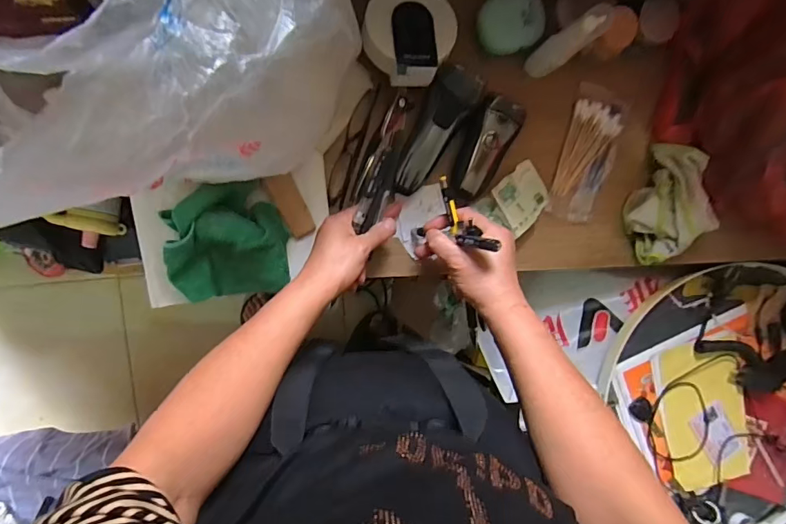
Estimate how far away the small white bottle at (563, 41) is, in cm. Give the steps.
Opposite edges: (527, 73), (612, 7)
Actual size ≈ 11.4 cm
Size in the image = √((612 - 527)² + (73 - 7)²) = 108 px
Focal length ≈ 460 px
Distance from the camera = focal length · actual size / size in the image = 460 · 11.4 / 108 = 48.6 cm
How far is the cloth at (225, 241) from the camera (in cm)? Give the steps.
Opposite edges: (164, 243), (288, 243)
Actual size ≈ 12.8 cm
Size in the image = 288 - 164 = 124 px
Distance from the camera = focal length · actual size / size in the image = 460 · 12.8 / 124 = 47.5 cm
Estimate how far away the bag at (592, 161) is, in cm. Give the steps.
Opposite edges: (608, 89), (570, 221)
Actual size ≈ 16.6 cm
Size in the image = √((608 - 570)² + (221 - 89)²) = 137 px
Distance from the camera = focal length · actual size / size in the image = 460 · 16.6 / 137 = 55.7 cm
